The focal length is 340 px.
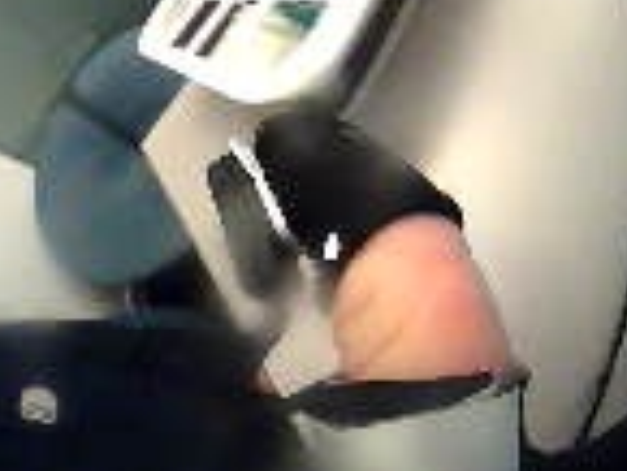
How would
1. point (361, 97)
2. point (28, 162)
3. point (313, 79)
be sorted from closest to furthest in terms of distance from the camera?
point (313, 79) → point (361, 97) → point (28, 162)

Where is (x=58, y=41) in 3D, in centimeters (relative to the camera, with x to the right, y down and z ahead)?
(-97.7, -76.9, 91.1)

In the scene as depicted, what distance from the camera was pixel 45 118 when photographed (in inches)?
43.83

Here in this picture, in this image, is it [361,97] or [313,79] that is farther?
[361,97]

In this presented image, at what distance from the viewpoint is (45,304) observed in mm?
946

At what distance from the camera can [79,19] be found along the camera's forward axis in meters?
0.906

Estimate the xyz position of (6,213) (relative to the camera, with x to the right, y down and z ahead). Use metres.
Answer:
(-1.171, -0.007, 0.957)

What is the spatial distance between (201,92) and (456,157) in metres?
0.366

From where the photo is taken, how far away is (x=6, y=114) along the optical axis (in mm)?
977

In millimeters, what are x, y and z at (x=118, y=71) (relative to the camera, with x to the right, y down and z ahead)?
(-653, -573, 942)

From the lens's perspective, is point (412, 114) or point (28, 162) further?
point (28, 162)

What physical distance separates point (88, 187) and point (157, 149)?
2.674 feet

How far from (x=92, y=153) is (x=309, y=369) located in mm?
1165

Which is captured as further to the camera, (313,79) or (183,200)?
(183,200)

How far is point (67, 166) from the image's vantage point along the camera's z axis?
1.007m

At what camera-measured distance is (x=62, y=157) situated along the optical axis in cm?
99.4

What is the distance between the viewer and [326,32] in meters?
0.226

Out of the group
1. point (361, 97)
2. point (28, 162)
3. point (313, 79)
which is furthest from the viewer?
point (28, 162)

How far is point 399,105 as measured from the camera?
311 millimetres

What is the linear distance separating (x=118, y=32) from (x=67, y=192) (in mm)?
734

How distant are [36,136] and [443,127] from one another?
1.652 metres

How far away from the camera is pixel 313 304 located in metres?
0.315

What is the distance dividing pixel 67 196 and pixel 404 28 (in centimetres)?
122.2
